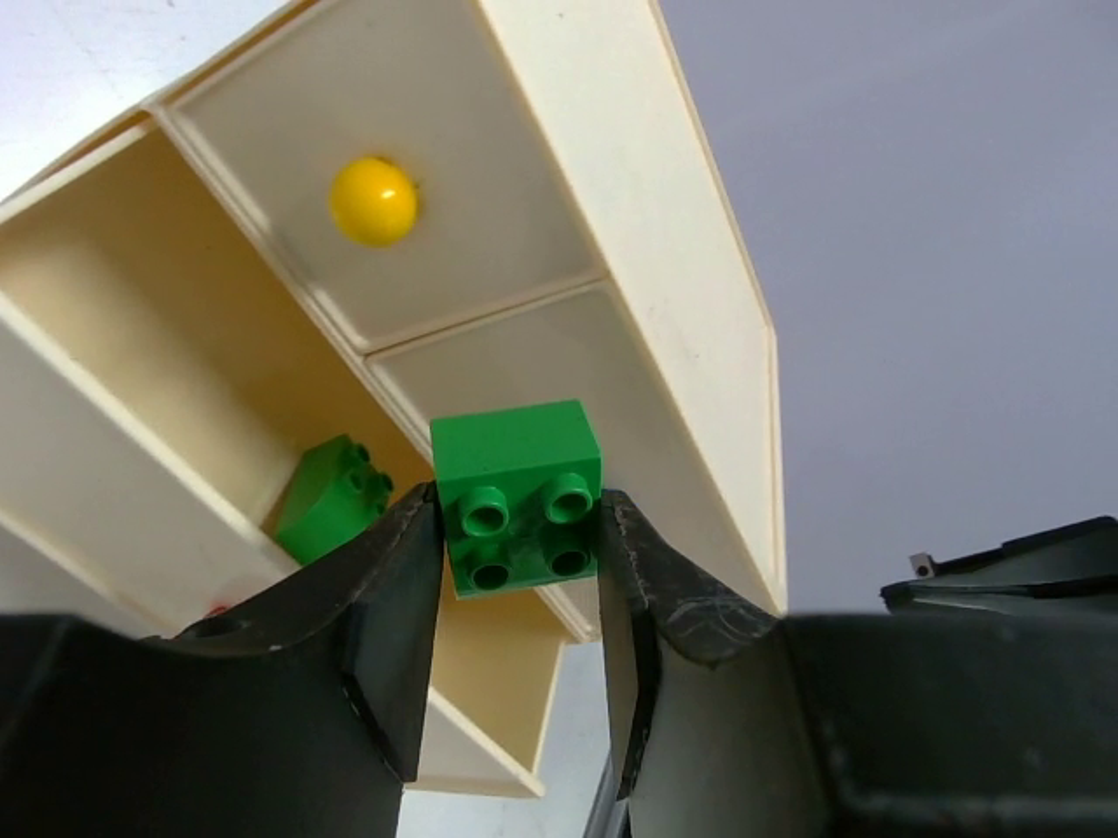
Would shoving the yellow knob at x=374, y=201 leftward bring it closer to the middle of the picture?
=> no
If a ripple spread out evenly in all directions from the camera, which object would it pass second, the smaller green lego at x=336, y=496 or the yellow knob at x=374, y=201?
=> the smaller green lego
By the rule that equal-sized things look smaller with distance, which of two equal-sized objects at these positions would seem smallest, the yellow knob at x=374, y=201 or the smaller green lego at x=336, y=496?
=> the smaller green lego
